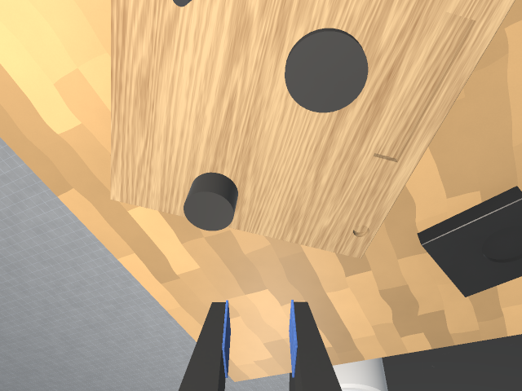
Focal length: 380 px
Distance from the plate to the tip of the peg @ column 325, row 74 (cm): 0.6 centimeters
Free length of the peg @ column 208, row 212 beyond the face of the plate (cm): 2.2 centimeters
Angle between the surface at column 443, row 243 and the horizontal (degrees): 0°
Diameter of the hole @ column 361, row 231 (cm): 1.2 centimeters
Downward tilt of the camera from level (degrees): 53°
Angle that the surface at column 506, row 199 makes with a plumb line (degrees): 1°
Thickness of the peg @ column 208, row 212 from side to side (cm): 3.4 centimeters
